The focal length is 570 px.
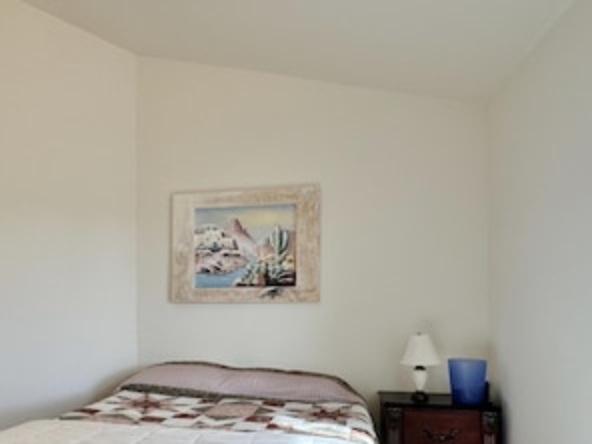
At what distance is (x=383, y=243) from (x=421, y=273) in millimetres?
283

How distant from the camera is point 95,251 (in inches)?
137

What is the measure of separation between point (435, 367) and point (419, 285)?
50 cm

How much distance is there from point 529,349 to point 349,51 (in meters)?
1.73

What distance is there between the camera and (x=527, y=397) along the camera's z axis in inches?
110

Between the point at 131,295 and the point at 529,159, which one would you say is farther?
the point at 131,295

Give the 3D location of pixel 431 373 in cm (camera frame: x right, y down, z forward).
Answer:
(78, 91, 348)

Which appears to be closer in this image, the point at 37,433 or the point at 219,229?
the point at 37,433

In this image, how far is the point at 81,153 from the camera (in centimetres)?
354

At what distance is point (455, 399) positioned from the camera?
3.15m

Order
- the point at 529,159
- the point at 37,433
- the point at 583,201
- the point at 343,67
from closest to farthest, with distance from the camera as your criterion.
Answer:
1. the point at 37,433
2. the point at 583,201
3. the point at 529,159
4. the point at 343,67

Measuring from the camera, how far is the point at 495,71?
320 centimetres

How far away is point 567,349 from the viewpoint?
2.40 meters

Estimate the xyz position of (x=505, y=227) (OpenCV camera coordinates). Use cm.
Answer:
(106, 5, 327)

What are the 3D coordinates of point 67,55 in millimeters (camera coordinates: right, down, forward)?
(-1441, -1034, 3508)

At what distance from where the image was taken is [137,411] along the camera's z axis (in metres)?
2.63

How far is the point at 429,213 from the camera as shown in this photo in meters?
3.61

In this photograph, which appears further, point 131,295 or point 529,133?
point 131,295

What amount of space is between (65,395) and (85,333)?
0.41m

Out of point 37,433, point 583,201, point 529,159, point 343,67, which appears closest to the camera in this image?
point 37,433

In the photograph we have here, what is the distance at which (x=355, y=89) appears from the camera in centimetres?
375

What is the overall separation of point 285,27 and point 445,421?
7.04 feet

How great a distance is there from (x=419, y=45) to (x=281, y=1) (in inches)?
27.9
